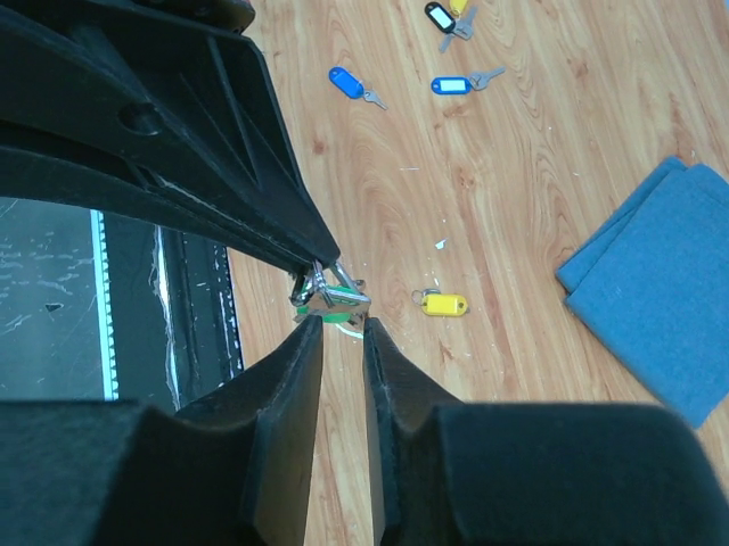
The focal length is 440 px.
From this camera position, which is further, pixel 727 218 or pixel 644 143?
pixel 644 143

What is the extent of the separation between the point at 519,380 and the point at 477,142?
0.273 meters

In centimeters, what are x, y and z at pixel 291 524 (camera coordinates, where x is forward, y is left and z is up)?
(8.6, 1.4, -5.0)

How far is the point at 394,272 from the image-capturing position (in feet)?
1.557

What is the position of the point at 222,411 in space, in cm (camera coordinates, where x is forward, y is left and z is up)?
(7.2, 2.3, -2.3)

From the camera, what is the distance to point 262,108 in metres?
0.151

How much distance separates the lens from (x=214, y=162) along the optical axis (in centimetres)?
11.5

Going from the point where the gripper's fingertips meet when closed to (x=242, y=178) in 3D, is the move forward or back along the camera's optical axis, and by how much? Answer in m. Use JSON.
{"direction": "back", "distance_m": 0.019}

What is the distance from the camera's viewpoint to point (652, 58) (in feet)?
1.881

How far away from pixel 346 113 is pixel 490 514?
52.4 cm

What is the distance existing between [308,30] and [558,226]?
0.379 m

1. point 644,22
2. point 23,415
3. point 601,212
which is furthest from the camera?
point 644,22

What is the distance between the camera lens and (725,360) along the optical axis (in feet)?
1.533

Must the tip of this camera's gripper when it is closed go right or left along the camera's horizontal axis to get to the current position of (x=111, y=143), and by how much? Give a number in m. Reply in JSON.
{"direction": "left", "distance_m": 0.051}

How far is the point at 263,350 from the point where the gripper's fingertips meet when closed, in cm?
31.4

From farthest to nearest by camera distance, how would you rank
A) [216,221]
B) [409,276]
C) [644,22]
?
1. [644,22]
2. [409,276]
3. [216,221]

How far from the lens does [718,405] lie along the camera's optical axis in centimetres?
47.3

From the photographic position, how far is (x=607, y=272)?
479 mm

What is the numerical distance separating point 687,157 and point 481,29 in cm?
30.2

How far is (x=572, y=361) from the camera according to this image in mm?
470

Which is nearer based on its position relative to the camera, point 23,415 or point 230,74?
point 23,415

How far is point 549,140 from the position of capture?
0.530m

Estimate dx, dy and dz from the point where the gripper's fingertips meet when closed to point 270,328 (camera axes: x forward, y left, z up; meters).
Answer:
(0.300, 0.085, -0.039)

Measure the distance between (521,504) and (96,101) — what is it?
10.3cm

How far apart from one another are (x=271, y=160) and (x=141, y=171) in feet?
0.158

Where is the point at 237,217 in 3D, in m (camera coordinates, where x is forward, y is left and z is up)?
(0.129, 0.036, 0.015)

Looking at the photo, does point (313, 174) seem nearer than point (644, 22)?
Yes
